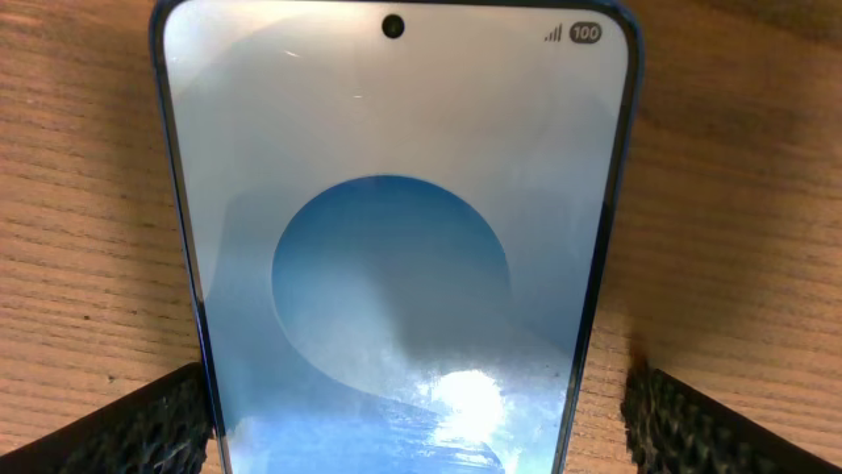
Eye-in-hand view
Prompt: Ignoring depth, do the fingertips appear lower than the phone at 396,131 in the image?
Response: yes

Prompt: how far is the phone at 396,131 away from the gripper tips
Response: about 0.058 metres

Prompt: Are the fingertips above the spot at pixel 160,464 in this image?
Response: yes

